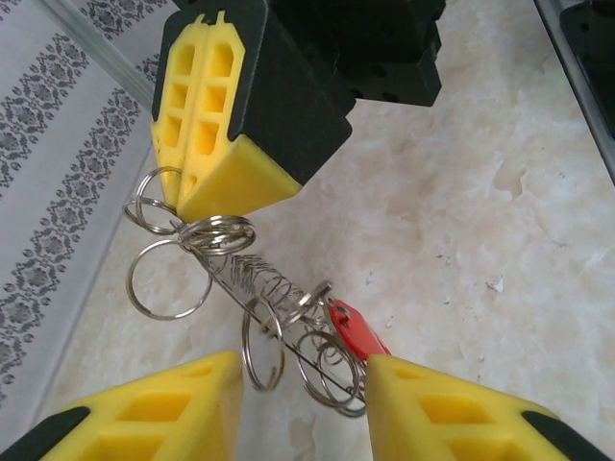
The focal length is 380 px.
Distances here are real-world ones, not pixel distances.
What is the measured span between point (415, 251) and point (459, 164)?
10.9 centimetres

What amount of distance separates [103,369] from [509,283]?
1.671ft

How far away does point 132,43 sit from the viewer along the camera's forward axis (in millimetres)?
760

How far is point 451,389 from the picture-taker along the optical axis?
72 millimetres

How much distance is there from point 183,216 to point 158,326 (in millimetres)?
427

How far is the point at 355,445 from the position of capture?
309 mm

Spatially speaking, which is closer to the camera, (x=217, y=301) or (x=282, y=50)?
(x=282, y=50)

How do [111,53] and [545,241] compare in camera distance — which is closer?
[545,241]

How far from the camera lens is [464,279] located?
0.334 metres

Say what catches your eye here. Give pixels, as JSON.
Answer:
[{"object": "keyring", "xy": [279, 298]}, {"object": "red tag", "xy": [354, 331]}]

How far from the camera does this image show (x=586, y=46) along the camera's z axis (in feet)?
1.244

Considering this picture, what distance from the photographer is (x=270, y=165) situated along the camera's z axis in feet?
0.383

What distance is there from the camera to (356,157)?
47.9 cm

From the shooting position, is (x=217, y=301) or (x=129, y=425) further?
(x=217, y=301)

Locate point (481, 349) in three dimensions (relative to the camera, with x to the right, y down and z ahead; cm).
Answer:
(14.4, 9.2, 30.0)

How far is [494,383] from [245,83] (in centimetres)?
28.7

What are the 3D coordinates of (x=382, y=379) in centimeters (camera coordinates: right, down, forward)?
(1.7, 3.0, 7.6)

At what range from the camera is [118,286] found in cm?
59.5
